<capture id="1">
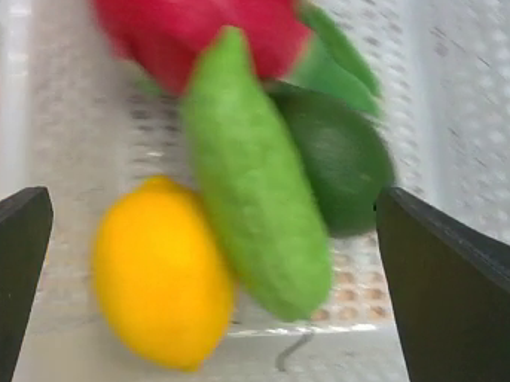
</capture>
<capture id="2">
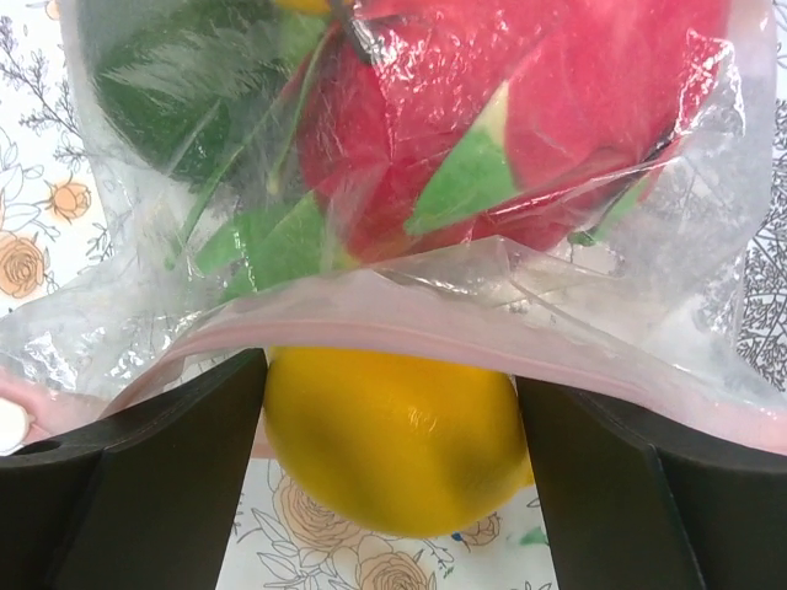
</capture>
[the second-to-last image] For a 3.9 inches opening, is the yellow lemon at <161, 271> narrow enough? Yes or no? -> yes
